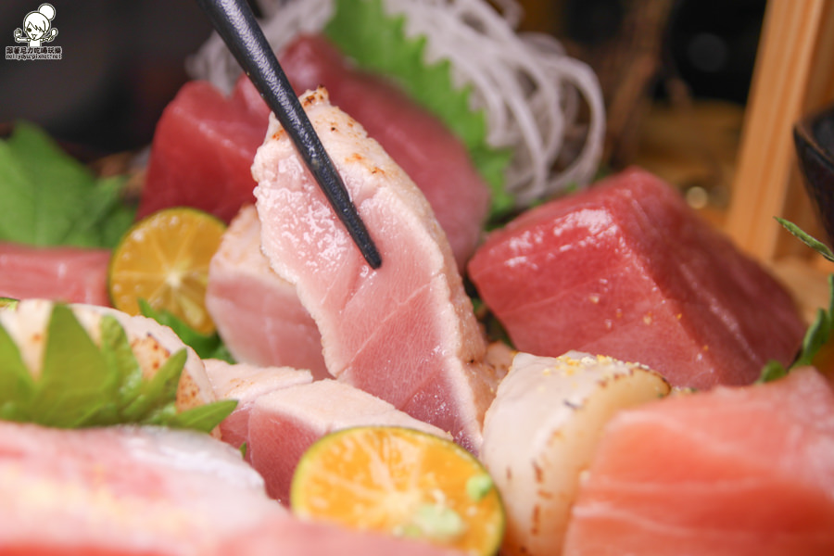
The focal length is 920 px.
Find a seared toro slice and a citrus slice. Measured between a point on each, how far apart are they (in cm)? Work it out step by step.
Seared toro slice: at (380, 305), depth ≈ 15.8 cm
Citrus slice: at (167, 265), depth ≈ 19.2 cm
Gap across the image ≈ 4.7 cm
Depth gap = 19.2 - 15.8 = 3.4 cm
Total distance = √(gap across the image² + depth gap²) = √(4.7² + 3.4²) = 5.8 cm
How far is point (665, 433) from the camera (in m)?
0.125
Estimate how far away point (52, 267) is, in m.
0.189
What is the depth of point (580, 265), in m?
0.169
